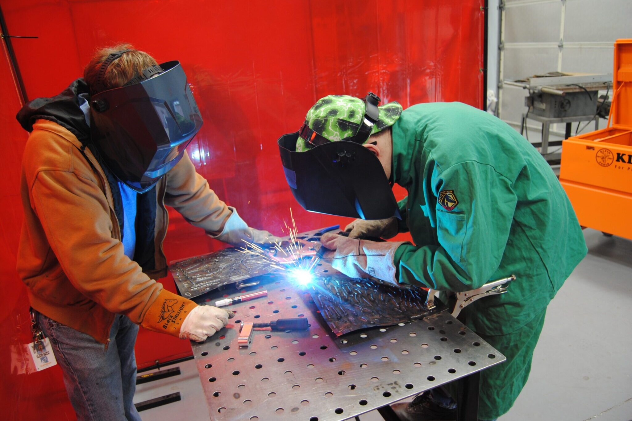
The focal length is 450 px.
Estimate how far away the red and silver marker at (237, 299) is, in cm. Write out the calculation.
Edge pixels: (214, 304), (267, 292)
Physical size across the line of sight ≈ 21.2 cm
Size in the image = √((267 - 214)² + (304 - 292)²) = 54 px
Distance from the camera = focal length × physical size / size in the image = 450 × 21.2 / 54 = 176.7 cm
